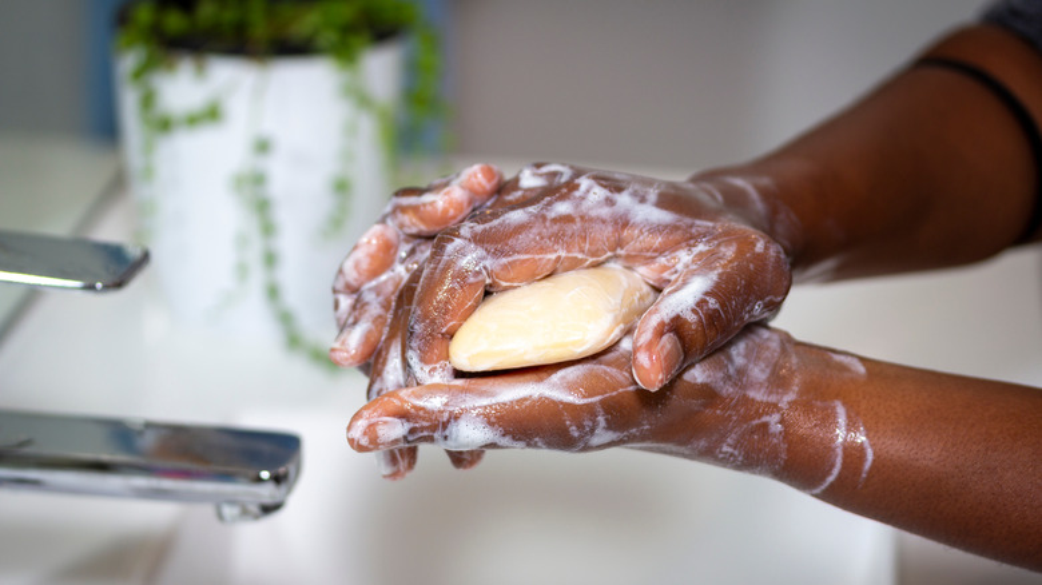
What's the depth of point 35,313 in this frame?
73.3 cm
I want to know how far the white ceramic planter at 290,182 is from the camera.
74.4 cm
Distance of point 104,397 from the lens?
68.7 cm
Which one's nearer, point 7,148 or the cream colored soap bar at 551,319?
the cream colored soap bar at 551,319
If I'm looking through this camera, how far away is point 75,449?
51.8 cm
